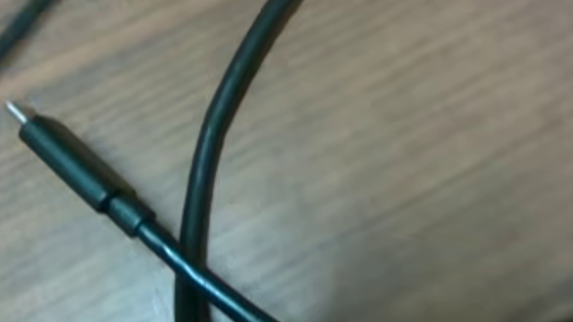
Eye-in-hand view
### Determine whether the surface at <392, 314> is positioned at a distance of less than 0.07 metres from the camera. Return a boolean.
False

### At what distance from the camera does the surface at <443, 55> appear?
0.127 metres

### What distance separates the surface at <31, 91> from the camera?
0.124 metres

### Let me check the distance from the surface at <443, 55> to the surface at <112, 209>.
0.078 metres

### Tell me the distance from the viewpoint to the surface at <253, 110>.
0.122 metres

